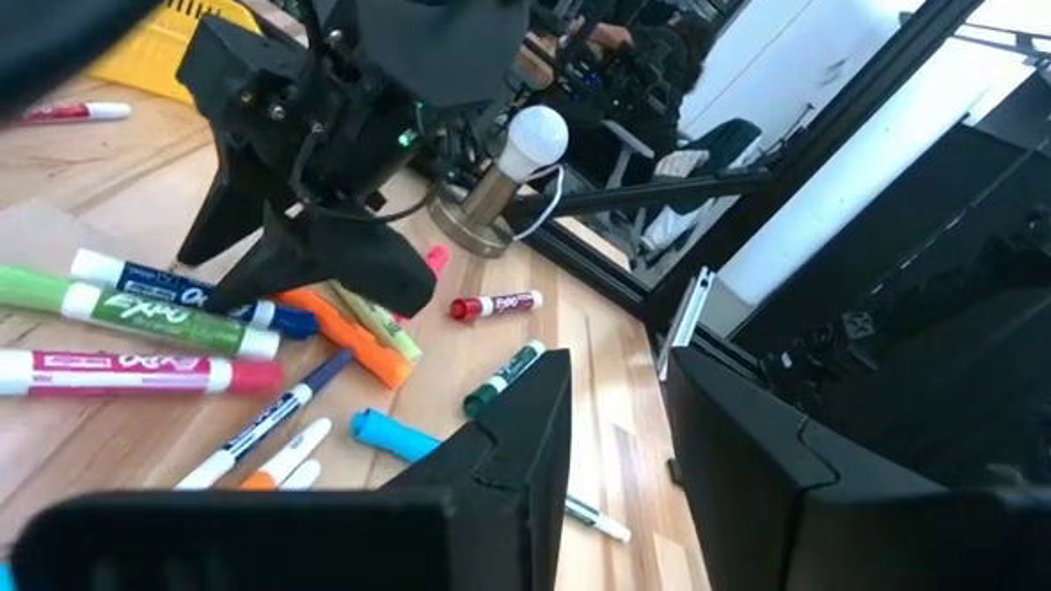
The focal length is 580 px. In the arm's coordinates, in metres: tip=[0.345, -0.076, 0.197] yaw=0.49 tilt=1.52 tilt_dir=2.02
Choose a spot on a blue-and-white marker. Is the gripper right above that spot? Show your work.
Blue-and-white marker: pixel (103, 270)
Spot straight below the gripper: below the image
Error right in the image ≈ -0.167 m
Error up in the image ≈ 0.164 m
Image right, in the arm's axes = (cos(yaw), sin(yaw)) = (cos(0.49), sin(0.49)) = (0.882, 0.471)
Image up, in the arm's axes = (-sin(yaw), cos(yaw)) = (-0.471, 0.882)
Move = error right * image right + error up * image up = -0.167 * (0.882, 0.471) + 0.164 * (-0.471, 0.882) = (-0.225, 0.066) m
Target = tip + move = (0.345, -0.076) + (-0.225, 0.066) = (0.120, -0.010) m
Length of the move = sqrt((-0.225)^2 + 0.066^2) = 0.234 m
Lined up (within 0.02 m)? 0.234 >= 0.02, so no
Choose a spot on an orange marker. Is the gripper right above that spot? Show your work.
Orange marker: pixel (345, 332)
Spot straight below the gripper: below the image
Error right in the image ≈ -0.057 m
Error up in the image ≈ 0.230 m
Image right, in the arm's axes = (cos(yaw), sin(yaw)) = (cos(0.49), sin(0.49)) = (0.882, 0.471)
Image up, in the arm's axes = (-sin(yaw), cos(yaw)) = (-0.471, 0.882)
Move = error right * image right + error up * image up = -0.057 * (0.882, 0.471) + 0.230 * (-0.471, 0.882) = (-0.159, 0.176) m
Target = tip + move = (0.345, -0.076) + (-0.159, 0.176) = (0.186, 0.100) m
Length of the move = sqrt((-0.159)^2 + 0.176^2) = 0.237 m
Lined up (within 0.02 m)? 0.237 >= 0.02, so no
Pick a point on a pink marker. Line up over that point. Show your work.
Pink marker: pixel (38, 371)
Spot straight below the gripper: below the image
Error right in the image ≈ -0.144 m
Error up in the image ≈ 0.102 m
Image right, in the arm's axes = (cos(yaw), sin(yaw)) = (cos(0.49), sin(0.49)) = (0.882, 0.471)
Image up, in the arm's axes = (-sin(yaw), cos(yaw)) = (-0.471, 0.882)
Move = error right * image right + error up * image up = -0.144 * (0.882, 0.471) + 0.102 * (-0.471, 0.882) = (-0.175, 0.022) m
Target = tip + move = (0.345, -0.076) + (-0.175, 0.022) = (0.170, -0.054) m
Length of the move = sqrt((-0.175)^2 + 0.022^2) = 0.176 m
Lined up already (within 0.02 m)? 0.176 >= 0.02, so no
